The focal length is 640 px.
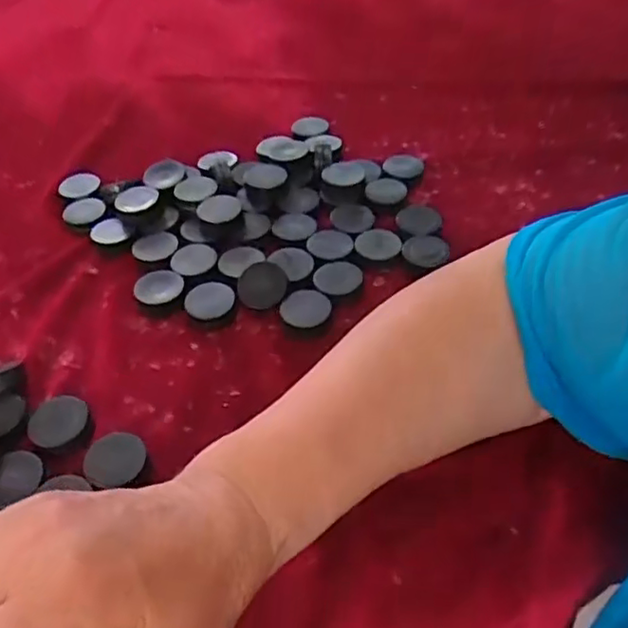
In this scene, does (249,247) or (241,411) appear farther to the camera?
(249,247)

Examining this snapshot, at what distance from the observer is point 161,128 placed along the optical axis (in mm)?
696

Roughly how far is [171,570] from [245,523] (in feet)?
0.134

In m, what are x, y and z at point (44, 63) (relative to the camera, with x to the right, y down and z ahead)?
(-0.309, -0.288, 0.739)

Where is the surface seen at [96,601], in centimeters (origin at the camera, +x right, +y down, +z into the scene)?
(-6.3, 8.3, 18.6)

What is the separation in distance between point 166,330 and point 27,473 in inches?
4.80

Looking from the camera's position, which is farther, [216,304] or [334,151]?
[334,151]

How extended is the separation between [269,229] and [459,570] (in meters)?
0.267

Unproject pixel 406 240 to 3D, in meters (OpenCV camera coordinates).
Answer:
(0.065, -0.052, 0.456)

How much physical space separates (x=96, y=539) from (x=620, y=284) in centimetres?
22.8

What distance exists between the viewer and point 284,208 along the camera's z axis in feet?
1.592

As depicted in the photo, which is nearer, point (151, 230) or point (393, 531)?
point (393, 531)

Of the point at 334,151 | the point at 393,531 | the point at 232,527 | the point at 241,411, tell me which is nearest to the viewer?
the point at 232,527

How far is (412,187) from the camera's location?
50.6cm

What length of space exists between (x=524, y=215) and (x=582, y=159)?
9.5 cm

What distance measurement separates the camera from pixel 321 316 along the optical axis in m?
0.412

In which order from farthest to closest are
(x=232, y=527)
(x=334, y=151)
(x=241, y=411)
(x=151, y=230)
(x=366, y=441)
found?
(x=334, y=151) > (x=151, y=230) > (x=241, y=411) > (x=366, y=441) > (x=232, y=527)

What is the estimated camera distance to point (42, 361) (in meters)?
0.404

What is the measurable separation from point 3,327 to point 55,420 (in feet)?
0.352

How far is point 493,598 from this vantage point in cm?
30.1

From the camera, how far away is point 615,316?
0.277m

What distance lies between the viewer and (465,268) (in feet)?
1.119

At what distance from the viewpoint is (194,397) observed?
0.384 meters
